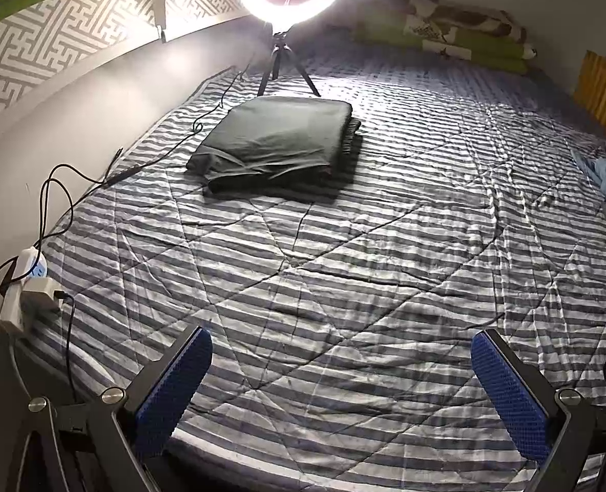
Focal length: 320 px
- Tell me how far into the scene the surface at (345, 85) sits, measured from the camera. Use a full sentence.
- The camera sees the surface at (345, 85) at a depth of 85.3 cm.
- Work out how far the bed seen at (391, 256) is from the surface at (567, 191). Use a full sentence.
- The bed seen at (391, 256) and the surface at (567, 191) are 46.2 cm apart.
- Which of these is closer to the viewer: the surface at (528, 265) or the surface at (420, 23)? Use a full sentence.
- From the camera's viewpoint, the closer of the surface at (528, 265) and the surface at (420, 23) is the surface at (528, 265).
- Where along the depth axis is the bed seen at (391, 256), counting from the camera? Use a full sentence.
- In this image, the depth of the bed seen at (391, 256) is roughly 41.3 cm.
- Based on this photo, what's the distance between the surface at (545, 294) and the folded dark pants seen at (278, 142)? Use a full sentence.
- As the crow flies, the surface at (545, 294) to the folded dark pants seen at (278, 142) is 49.0 cm.
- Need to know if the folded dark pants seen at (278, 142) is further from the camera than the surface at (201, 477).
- yes
